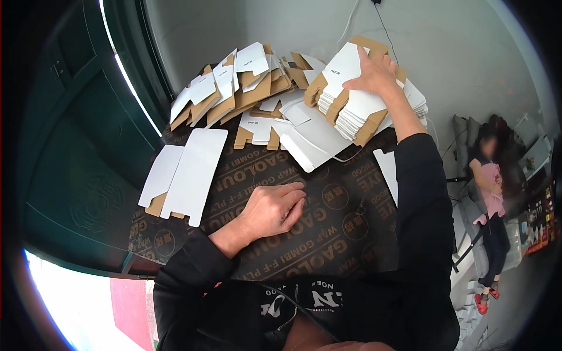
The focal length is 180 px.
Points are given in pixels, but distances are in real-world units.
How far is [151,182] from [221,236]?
25.6 centimetres

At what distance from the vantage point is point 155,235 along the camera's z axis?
310 millimetres

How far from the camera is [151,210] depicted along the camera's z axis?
1.065ft

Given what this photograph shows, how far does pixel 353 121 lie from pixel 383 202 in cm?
20.9

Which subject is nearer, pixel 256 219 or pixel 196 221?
pixel 256 219

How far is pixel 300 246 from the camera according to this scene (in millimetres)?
342

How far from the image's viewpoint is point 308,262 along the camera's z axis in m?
0.328

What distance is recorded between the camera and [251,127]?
17.81 inches

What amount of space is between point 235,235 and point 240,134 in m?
0.267

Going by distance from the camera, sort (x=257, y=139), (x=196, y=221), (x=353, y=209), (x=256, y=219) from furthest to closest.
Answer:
(x=257, y=139) > (x=353, y=209) > (x=196, y=221) > (x=256, y=219)

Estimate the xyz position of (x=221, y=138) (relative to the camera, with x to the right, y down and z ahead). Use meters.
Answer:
(-0.175, -0.098, 0.420)

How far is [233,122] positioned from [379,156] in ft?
1.342

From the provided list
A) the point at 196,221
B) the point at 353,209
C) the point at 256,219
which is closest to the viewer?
the point at 256,219

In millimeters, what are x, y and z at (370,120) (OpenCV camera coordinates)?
(170, -122, 344)

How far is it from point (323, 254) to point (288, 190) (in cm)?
15.6

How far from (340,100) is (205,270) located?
0.434 m

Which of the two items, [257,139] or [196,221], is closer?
[196,221]

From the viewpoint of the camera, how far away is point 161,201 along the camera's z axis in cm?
33.3

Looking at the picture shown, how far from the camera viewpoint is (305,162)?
39.5 centimetres

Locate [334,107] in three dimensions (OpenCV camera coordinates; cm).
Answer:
(9.9, -16.1, 38.4)

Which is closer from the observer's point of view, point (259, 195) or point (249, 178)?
point (259, 195)

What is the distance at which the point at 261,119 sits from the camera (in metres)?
0.464

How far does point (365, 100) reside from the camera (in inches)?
13.52
